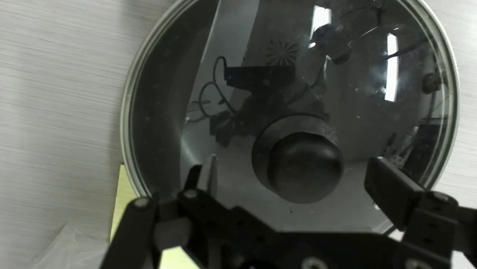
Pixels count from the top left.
Would the black knob @ [305, 158] make it through a 1.9 centimetres-wide passage? Answer: Nope.
